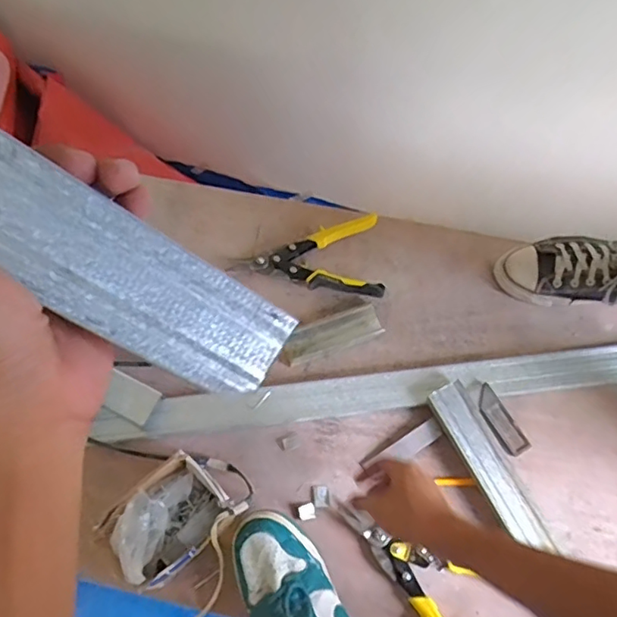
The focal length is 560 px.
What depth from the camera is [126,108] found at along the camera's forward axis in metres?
1.66

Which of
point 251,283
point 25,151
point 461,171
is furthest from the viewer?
point 461,171

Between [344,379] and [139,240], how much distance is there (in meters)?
0.57

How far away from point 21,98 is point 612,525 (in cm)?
163.3

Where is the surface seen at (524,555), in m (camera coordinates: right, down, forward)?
(0.170, 0.194, 0.437)

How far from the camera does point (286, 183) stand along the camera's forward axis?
5.478 feet

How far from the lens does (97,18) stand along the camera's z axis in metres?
1.41

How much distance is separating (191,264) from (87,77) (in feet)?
5.25

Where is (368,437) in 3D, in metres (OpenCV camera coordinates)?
(0.081, 0.176, 0.760)

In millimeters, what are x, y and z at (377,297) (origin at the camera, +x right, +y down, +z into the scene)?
(103, -16, 832)

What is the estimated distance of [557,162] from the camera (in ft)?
4.38

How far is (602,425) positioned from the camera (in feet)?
2.47

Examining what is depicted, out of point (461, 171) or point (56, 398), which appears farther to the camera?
point (461, 171)

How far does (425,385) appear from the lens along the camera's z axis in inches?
30.26

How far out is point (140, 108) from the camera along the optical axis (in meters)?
1.63

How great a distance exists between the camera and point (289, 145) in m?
1.57

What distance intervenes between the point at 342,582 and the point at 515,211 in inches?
47.66

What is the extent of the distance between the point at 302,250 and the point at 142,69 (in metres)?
0.97

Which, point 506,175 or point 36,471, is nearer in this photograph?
point 36,471

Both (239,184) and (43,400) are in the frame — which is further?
(239,184)

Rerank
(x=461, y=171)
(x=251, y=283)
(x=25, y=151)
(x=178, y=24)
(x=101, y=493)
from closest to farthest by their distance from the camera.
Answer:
(x=25, y=151)
(x=101, y=493)
(x=251, y=283)
(x=178, y=24)
(x=461, y=171)

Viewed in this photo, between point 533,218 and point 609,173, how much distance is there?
32.4 cm

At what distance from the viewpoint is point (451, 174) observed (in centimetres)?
158.9
